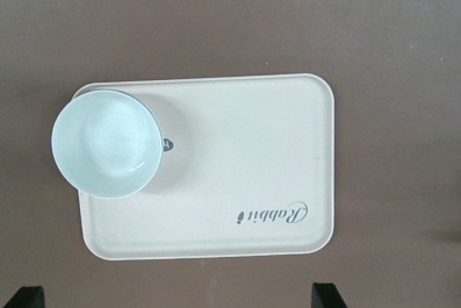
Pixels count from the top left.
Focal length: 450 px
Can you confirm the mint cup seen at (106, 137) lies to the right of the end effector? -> No
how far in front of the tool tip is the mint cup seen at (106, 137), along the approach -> The mint cup seen at (106, 137): 358 mm.
